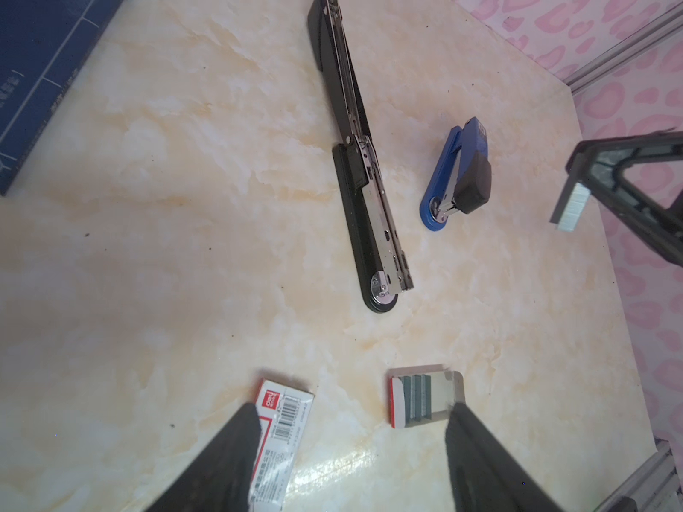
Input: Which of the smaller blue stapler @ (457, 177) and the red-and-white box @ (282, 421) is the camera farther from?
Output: smaller blue stapler
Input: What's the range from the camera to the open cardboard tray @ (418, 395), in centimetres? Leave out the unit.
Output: 25.7
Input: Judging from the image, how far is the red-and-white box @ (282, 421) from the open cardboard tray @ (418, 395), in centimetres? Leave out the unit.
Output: 12.6
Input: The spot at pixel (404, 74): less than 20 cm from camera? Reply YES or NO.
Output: NO
